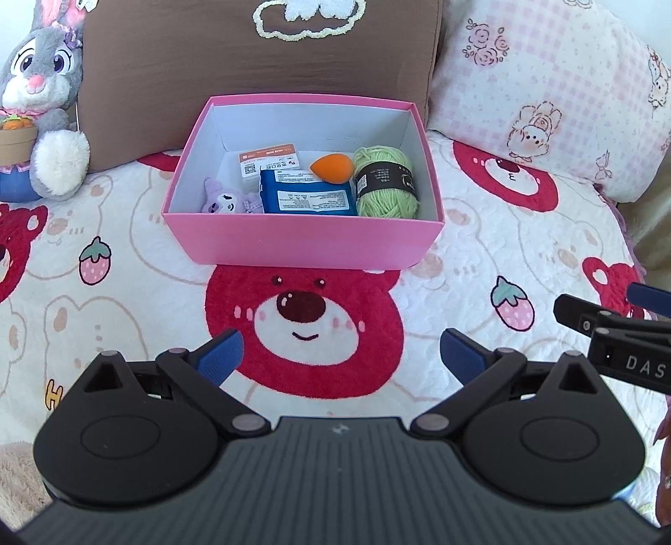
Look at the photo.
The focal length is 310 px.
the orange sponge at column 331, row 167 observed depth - 38.6 centimeters
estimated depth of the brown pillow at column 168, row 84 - 36.7 centimeters
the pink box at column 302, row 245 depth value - 33.0 centimeters
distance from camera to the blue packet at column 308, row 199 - 39.1 centimeters
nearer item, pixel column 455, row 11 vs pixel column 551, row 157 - Pixel column 455, row 11
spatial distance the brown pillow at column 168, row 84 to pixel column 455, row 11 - 45.9 centimeters
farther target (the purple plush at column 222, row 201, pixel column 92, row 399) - The purple plush at column 222, row 201
